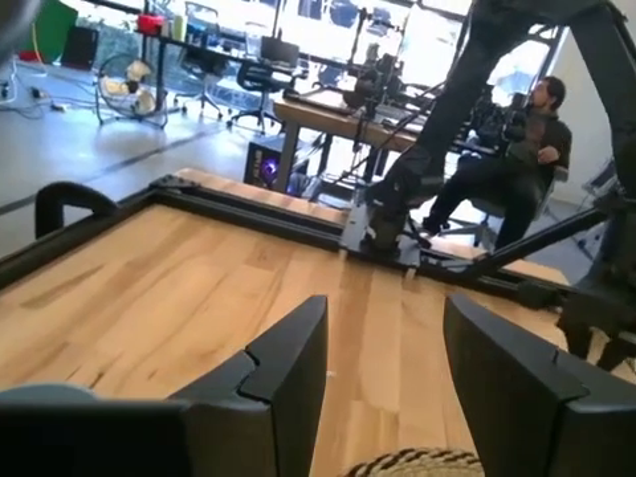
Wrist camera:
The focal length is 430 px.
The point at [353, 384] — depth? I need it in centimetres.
Approx. 42.5 cm.
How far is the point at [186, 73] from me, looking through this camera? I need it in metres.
Approx. 4.659 m.
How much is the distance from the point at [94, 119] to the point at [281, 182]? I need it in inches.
Approx. 112.9 in.
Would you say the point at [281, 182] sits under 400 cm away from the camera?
Yes.
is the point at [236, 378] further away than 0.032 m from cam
Yes.
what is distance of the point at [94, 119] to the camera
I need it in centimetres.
Approx. 409.2 cm.
